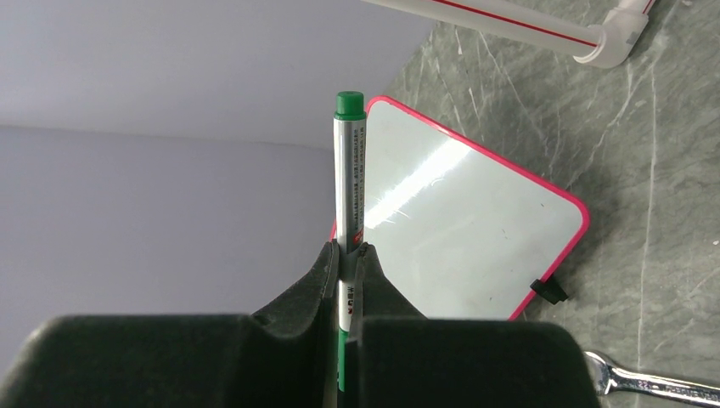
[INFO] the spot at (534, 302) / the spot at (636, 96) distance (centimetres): 25
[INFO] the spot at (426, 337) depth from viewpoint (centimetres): 3
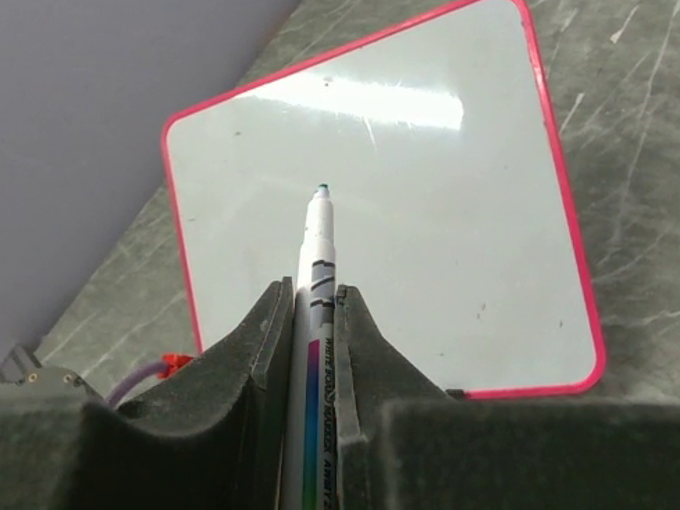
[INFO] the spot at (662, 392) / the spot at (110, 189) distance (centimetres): 71
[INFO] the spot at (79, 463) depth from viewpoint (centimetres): 4
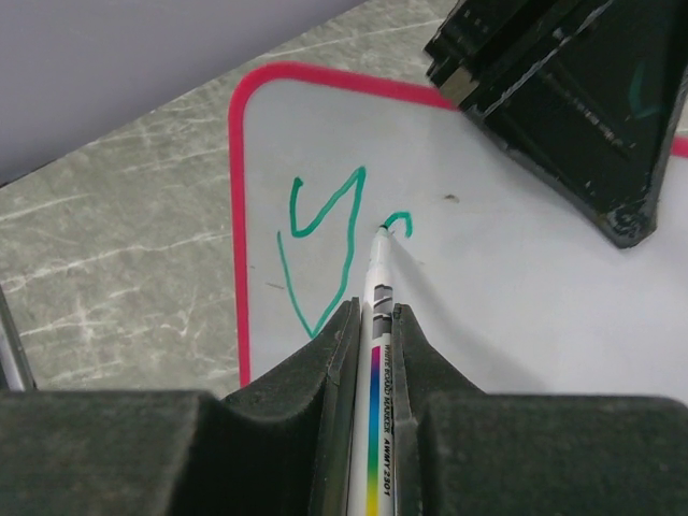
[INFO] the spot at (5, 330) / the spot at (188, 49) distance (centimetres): 34
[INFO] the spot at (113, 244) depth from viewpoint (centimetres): 46
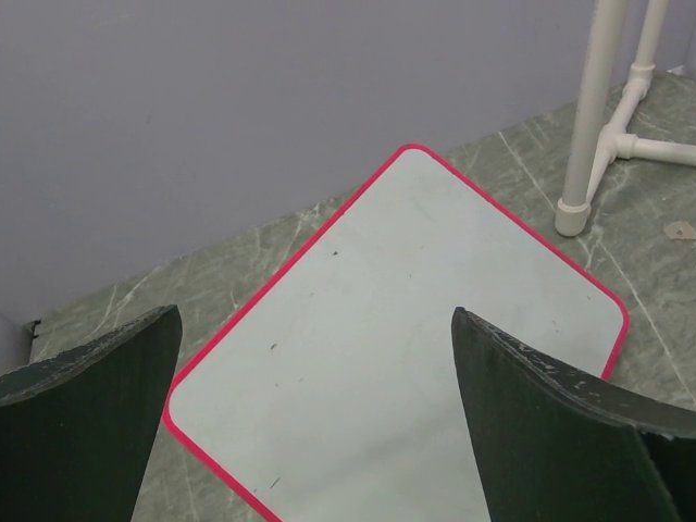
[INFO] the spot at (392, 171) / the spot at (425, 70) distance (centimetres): 30
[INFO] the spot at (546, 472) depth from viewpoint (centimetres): 8
